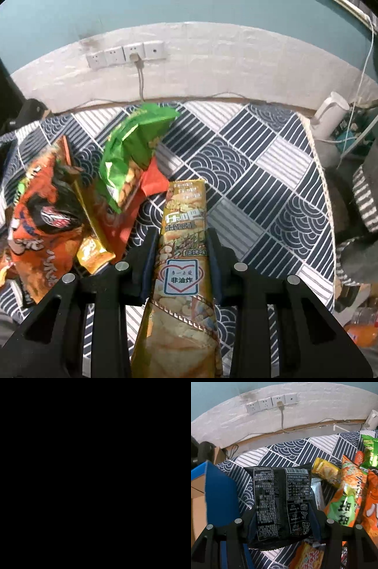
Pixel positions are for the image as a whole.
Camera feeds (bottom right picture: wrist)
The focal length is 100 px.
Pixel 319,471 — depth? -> 21.4 centimeters
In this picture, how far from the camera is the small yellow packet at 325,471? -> 20.9 centimeters
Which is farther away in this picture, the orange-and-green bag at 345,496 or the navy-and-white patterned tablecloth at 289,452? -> the navy-and-white patterned tablecloth
